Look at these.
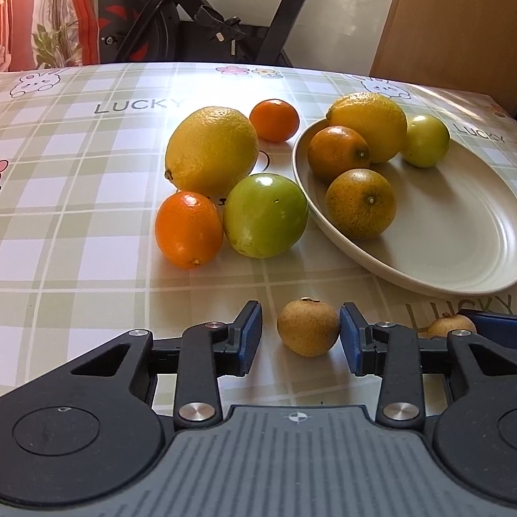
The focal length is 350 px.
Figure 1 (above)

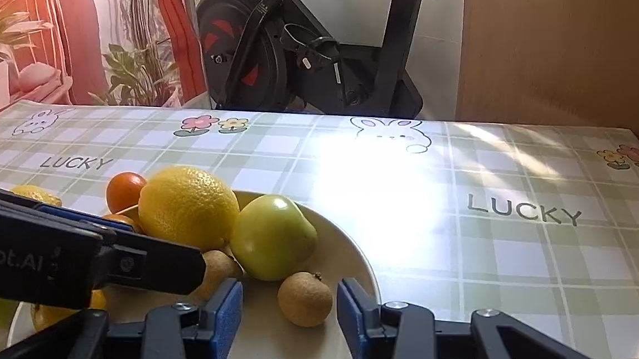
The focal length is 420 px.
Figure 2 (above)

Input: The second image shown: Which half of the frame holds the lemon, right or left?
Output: left
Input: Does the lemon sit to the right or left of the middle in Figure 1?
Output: right
